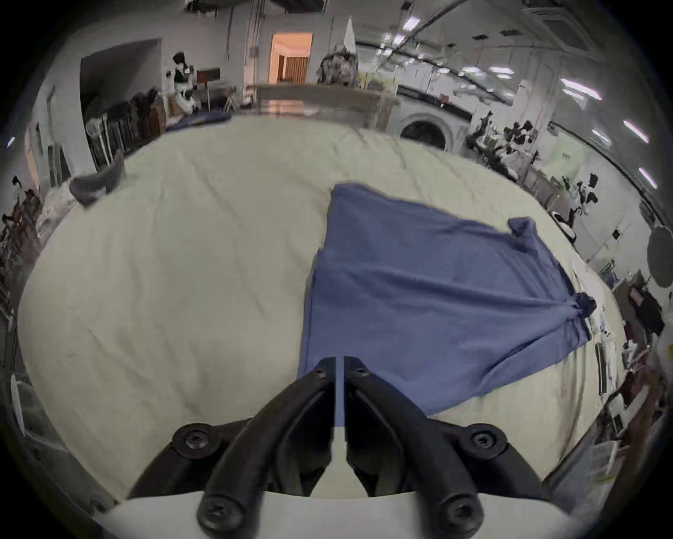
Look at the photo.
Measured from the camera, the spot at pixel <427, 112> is 95.9 centimetres away.
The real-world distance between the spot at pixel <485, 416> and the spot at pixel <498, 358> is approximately 7.6 centimetres.
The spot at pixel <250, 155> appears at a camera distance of 35.6 centimetres.
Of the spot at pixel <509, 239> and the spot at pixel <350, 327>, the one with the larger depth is the spot at pixel <509, 239>.
